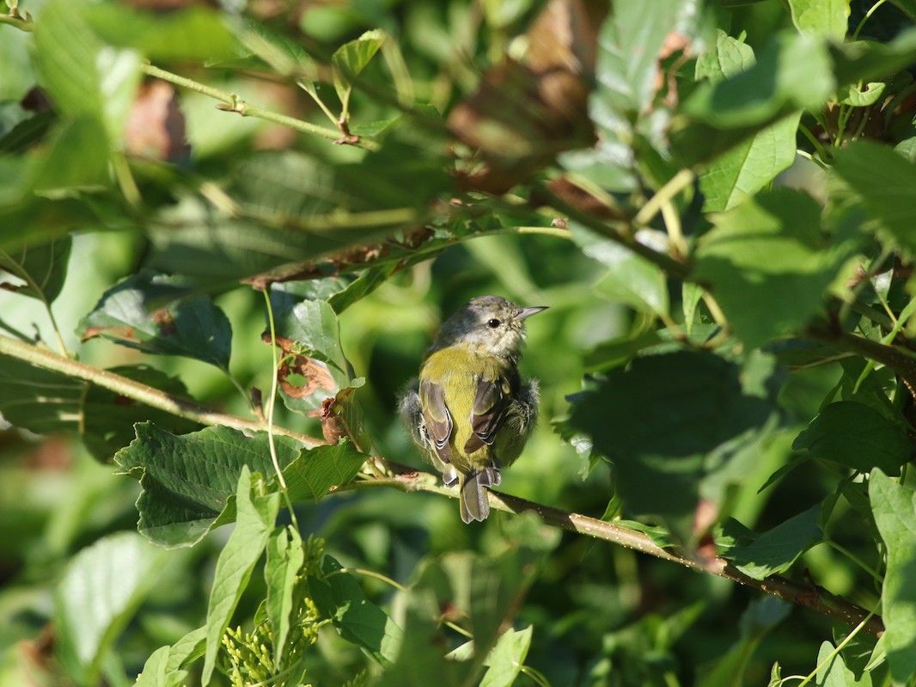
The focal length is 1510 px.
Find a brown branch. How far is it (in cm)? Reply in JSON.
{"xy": [645, 546], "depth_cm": 68.6}
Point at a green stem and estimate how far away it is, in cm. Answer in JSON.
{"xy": [271, 410], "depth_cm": 68.8}
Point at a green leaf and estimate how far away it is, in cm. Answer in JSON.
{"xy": [899, 551], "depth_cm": 58.8}
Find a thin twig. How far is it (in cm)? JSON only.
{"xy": [241, 103], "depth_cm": 70.8}
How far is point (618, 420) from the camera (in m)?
0.536
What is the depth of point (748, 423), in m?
0.528
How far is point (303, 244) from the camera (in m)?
0.507
